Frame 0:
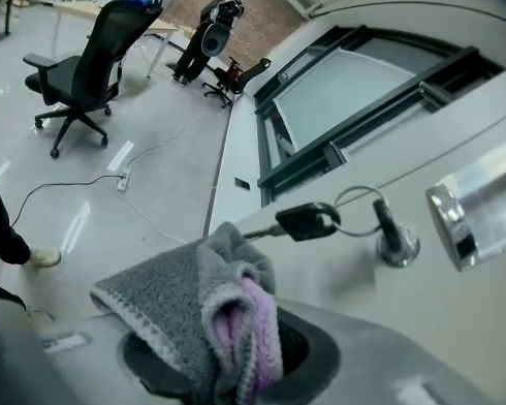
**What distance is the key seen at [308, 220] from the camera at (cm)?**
about 8 cm

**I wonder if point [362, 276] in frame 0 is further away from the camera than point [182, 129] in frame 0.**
no

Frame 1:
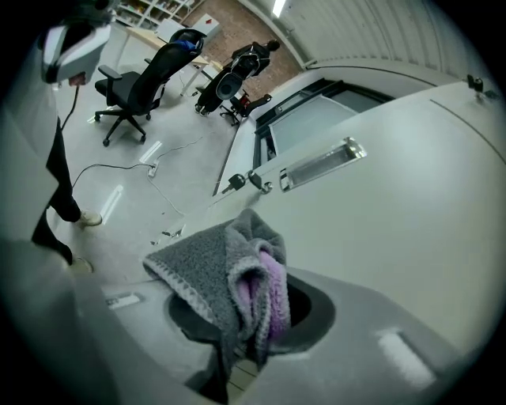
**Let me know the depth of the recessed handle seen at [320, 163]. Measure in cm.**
about 13 cm

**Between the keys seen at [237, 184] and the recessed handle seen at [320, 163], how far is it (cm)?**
about 12 cm

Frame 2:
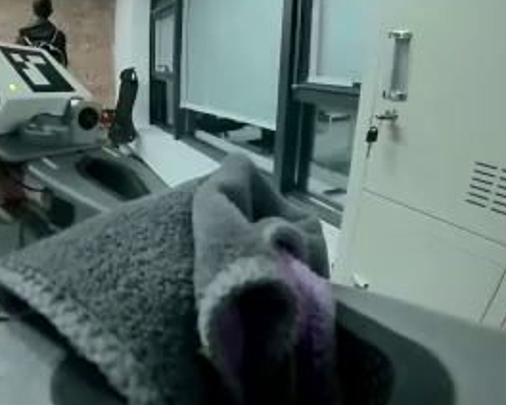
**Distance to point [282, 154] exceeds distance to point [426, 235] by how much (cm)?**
about 136 cm

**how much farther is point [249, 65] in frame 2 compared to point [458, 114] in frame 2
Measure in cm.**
about 154 cm

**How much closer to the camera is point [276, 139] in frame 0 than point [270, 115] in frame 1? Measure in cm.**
70 cm

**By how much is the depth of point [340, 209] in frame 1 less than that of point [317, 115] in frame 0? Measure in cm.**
133 cm

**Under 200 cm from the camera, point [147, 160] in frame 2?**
no

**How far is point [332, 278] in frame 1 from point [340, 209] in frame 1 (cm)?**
about 6 cm

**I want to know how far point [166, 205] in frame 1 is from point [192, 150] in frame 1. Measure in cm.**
about 88 cm

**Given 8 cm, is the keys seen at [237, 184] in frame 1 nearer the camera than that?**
no

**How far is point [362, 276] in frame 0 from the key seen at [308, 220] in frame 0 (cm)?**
about 4 cm

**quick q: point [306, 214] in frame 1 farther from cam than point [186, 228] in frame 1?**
no

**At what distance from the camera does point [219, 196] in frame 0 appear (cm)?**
about 129 cm

